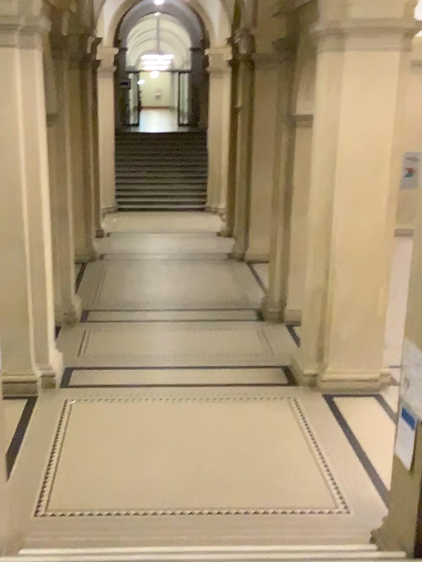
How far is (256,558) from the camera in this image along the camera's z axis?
452cm

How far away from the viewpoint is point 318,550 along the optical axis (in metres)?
4.75

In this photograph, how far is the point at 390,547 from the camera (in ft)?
16.0

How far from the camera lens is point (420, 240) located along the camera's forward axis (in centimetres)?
479
